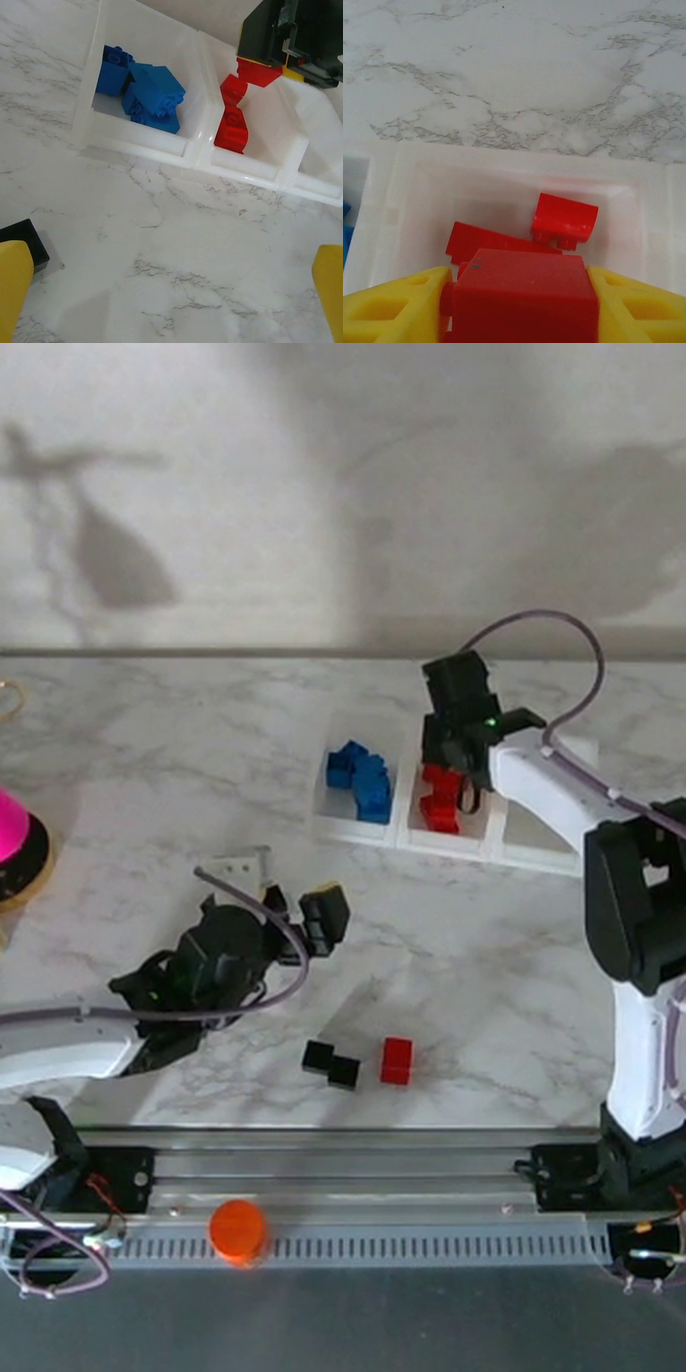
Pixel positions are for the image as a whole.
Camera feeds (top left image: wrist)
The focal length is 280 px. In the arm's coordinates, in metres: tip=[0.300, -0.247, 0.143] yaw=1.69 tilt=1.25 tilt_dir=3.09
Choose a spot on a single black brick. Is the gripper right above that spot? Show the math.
Single black brick: at (25, 233)
Where the gripper would land: (78, 325)
Error right in the image ≈ -0.050 m
Error up in the image ≈ 0.044 m
Image right, in the arm's axes = (cos(yaw), sin(yaw)) = (cos(1.69), sin(1.69)) = (-0.119, 0.993)
Image up, in the arm's axes = (-sin(yaw), cos(yaw)) = (-0.993, -0.119)
Move = error right × image right + error up × image up = -0.050 × (-0.119, 0.993) + 0.044 × (-0.993, -0.119) = (-0.038, -0.055) m
Goal = tip + move = (0.300, -0.247) + (-0.038, -0.055) = (0.262, -0.302) m
Distance to move = √((-0.038)² + (-0.055)²) = 0.067 m
Lined up (within 0.02 m)? 0.067 ≥ 0.02, so no
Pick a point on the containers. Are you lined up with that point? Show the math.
Containers: at (149, 147)
Where the gripper would land: (78, 325)
Error right in the image ≈ 0.024 m
Error up in the image ≈ 0.144 m
Image right, in the arm's axes = (cos(yaw), sin(yaw)) = (cos(1.69), sin(1.69)) = (-0.119, 0.993)
Image up, in the arm's axes = (-sin(yaw), cos(yaw)) = (-0.993, -0.119)
Move = error right × image right + error up × image up = 0.024 × (-0.119, 0.993) + 0.144 × (-0.993, -0.119) = (-0.146, 0.007) m
Goal = tip + move = (0.300, -0.247) + (-0.146, 0.007) = (0.154, -0.240) m
Distance to move = √((-0.146)² + 0.007²) = 0.146 m
Lined up (within 0.02 m)? 0.146 ≥ 0.02, so no
